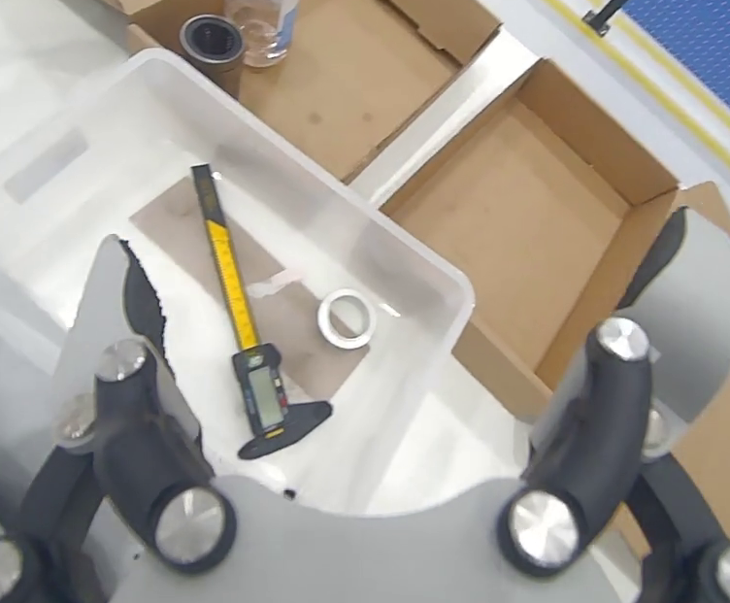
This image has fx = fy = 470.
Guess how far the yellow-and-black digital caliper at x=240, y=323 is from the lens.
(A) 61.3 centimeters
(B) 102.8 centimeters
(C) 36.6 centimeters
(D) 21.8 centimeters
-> C
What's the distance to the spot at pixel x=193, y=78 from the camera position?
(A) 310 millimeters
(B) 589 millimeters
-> A
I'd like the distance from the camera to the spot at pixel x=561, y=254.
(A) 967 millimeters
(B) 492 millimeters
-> B
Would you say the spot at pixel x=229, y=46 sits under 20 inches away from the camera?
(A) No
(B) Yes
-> B
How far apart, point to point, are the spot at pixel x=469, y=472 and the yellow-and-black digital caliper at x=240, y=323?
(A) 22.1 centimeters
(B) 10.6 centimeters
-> A
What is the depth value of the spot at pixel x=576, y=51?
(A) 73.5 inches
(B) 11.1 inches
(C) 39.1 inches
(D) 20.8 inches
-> A
